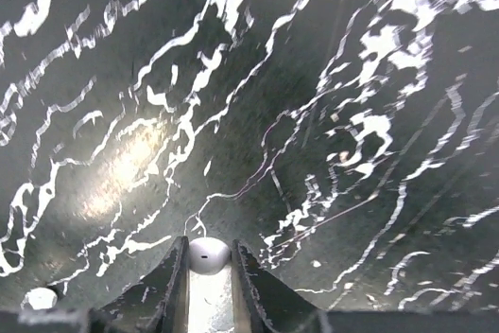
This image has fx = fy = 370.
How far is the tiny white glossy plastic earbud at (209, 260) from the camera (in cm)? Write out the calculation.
True size ≈ 1.4 cm
Edges: (209, 237), (209, 274)
Size in the image = 274 - 237 = 37 px
Depth = focal length * true size / size in the image = 370 * 1.4 / 37 = 14.0 cm
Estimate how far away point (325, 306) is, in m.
0.263
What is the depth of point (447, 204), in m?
0.249
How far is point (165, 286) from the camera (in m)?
0.095
